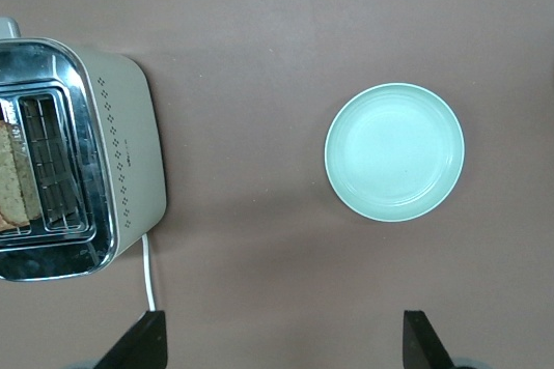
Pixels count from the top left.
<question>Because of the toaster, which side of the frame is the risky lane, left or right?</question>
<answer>left</answer>
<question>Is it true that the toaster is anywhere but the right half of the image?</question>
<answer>yes</answer>
